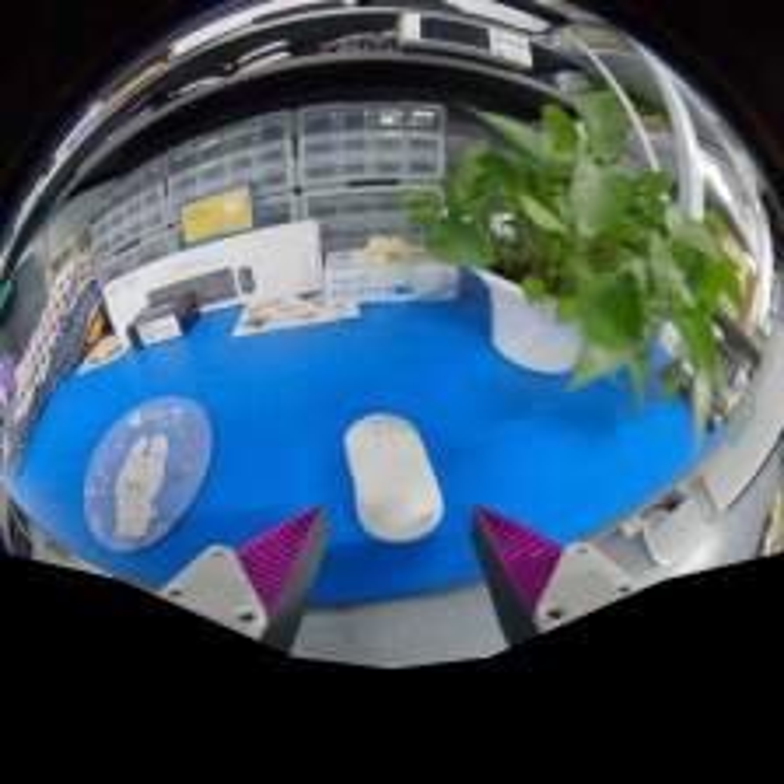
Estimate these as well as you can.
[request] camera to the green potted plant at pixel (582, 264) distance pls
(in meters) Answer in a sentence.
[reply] The green potted plant at pixel (582, 264) has a depth from the camera of 0.159 m.
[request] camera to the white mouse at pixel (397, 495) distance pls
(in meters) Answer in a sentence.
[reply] The white mouse at pixel (397, 495) has a depth from the camera of 0.197 m.
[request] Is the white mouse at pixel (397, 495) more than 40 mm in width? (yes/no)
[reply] Yes.
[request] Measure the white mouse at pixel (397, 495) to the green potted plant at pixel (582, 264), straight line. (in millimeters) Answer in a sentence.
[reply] The 3D distance between the white mouse at pixel (397, 495) and the green potted plant at pixel (582, 264) comes to 199 mm.
